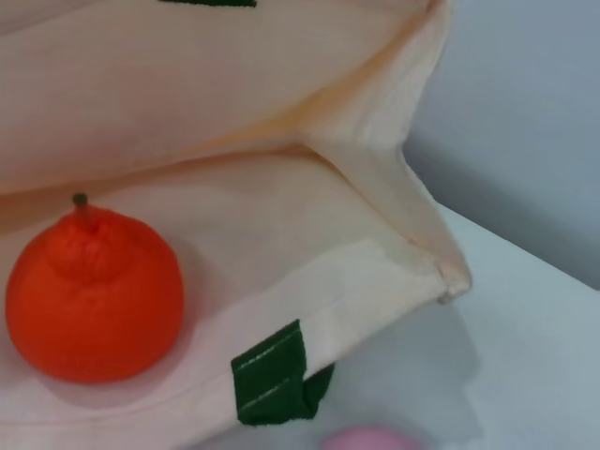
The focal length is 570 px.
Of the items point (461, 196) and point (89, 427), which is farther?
point (461, 196)

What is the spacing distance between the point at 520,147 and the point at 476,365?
6.15 inches

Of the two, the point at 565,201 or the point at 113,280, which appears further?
the point at 565,201

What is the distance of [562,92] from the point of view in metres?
0.35

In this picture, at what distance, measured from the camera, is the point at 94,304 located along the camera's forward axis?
275 mm

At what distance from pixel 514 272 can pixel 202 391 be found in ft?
0.71

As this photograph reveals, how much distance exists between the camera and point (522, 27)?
0.34 meters

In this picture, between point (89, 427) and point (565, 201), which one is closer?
point (89, 427)

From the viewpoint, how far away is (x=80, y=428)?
0.28m

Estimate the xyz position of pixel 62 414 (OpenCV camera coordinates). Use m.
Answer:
(-0.122, 0.094, 0.286)

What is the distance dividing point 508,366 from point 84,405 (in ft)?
0.76

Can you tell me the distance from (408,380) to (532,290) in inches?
4.31

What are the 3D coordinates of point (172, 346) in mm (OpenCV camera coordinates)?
(-73, 66, 312)

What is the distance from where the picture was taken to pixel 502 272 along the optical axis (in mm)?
379

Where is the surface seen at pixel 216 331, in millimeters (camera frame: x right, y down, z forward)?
(-50, 59, 317)

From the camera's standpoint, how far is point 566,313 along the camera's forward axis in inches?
14.02

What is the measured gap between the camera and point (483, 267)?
38.1 cm

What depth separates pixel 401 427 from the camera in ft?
0.99

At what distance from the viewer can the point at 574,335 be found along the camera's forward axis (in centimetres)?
34.5

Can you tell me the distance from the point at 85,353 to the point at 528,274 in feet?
0.90

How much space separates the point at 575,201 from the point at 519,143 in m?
0.06
